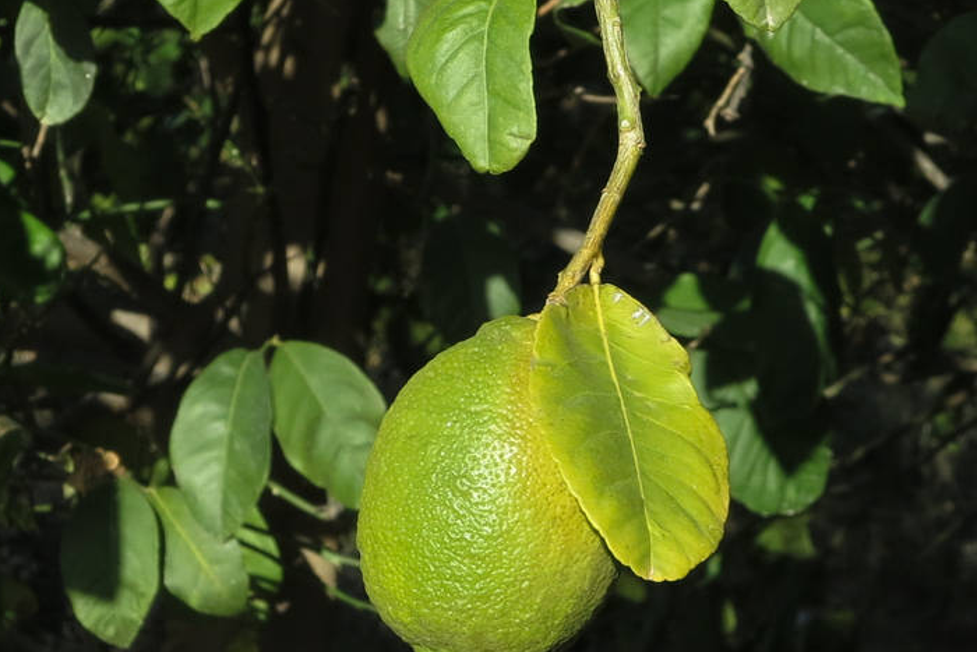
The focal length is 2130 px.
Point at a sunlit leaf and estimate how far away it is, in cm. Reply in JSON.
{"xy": [630, 430], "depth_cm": 49.0}
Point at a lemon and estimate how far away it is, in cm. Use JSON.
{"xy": [476, 522], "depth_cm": 52.9}
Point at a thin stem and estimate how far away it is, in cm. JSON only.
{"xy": [616, 80], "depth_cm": 47.4}
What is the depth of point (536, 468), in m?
0.526
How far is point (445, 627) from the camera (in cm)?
54.0
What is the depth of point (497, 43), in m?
0.514
